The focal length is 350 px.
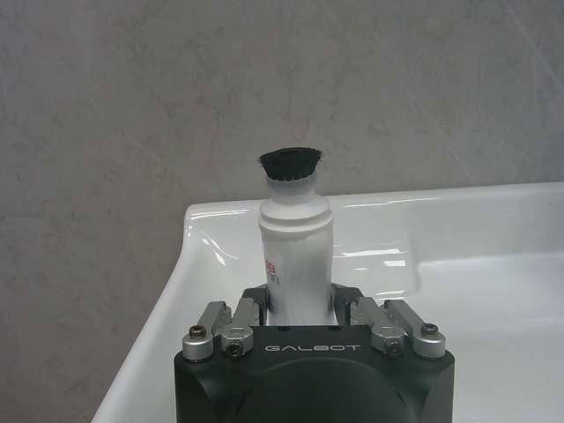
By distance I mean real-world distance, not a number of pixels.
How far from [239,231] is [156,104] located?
138mm

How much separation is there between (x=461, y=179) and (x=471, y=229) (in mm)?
51

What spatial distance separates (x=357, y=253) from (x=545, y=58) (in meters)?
0.240

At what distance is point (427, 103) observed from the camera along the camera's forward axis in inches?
12.54

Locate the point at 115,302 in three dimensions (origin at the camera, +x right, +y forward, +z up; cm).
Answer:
(-19.1, 39.4, -9.9)

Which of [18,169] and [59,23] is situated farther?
[18,169]

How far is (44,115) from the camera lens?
0.316 m

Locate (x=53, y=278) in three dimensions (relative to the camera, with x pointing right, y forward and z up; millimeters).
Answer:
(-254, 381, -70)

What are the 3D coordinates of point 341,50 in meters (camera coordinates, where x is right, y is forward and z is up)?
(0.051, 0.300, 0.144)

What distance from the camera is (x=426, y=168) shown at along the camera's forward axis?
34.2 cm

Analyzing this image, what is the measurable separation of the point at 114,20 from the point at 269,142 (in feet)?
0.538

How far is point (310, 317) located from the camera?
194 millimetres

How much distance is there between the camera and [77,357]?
42.5 cm

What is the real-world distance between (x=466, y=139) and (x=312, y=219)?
0.248 meters

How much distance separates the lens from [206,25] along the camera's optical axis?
0.291 m

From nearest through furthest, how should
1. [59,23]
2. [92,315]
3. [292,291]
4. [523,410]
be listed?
[292,291]
[523,410]
[59,23]
[92,315]

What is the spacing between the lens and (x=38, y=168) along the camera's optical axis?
33.4 cm

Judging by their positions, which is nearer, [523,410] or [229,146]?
[523,410]

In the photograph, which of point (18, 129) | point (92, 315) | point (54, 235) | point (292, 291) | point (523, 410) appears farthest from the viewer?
point (92, 315)

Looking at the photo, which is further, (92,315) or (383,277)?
(92,315)

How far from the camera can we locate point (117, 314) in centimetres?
40.0

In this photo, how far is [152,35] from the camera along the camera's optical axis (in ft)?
0.961

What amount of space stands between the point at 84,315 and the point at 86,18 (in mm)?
310
